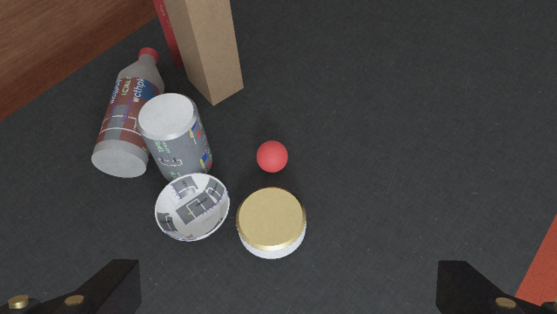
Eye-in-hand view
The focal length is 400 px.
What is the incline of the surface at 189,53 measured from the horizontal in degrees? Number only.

90

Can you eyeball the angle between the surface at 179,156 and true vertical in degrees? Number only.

0

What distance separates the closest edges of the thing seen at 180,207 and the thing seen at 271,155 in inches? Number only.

2

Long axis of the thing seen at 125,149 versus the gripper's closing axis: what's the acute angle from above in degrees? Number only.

90

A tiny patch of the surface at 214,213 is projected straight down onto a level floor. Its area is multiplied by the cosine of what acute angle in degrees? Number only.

0

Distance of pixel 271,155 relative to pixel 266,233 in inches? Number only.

4

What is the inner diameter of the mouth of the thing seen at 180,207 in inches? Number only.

4

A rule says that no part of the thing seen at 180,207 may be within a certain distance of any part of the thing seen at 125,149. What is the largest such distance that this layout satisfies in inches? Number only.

2

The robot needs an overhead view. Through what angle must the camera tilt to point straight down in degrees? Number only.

34

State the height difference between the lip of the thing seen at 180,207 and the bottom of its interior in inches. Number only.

1

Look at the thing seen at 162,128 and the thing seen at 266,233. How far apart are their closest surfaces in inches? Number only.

3

